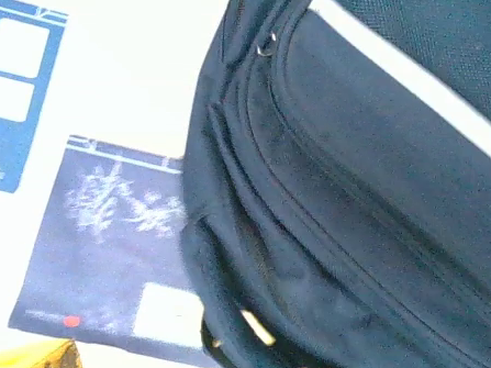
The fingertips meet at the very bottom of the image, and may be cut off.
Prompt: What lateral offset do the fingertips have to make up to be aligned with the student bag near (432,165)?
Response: 7.1 centimetres to the right, approximately.

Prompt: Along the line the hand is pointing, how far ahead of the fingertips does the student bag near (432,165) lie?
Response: Something like 13.8 centimetres.

